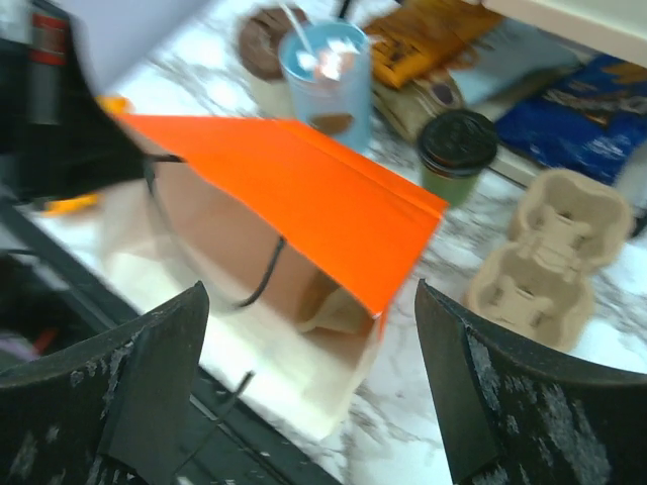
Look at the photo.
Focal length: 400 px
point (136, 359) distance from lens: 92 mm
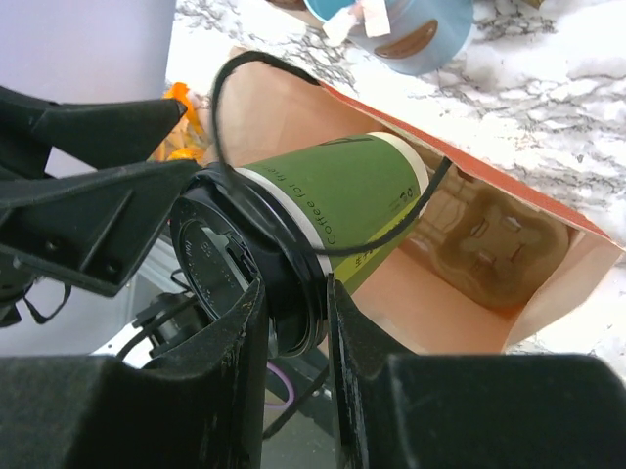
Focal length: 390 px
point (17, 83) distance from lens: 515 mm
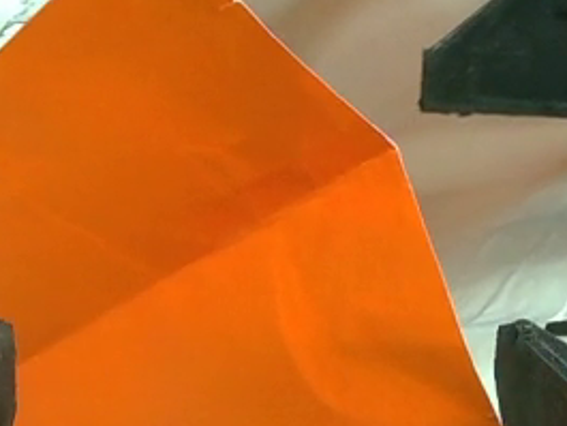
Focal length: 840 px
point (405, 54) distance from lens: 323 mm
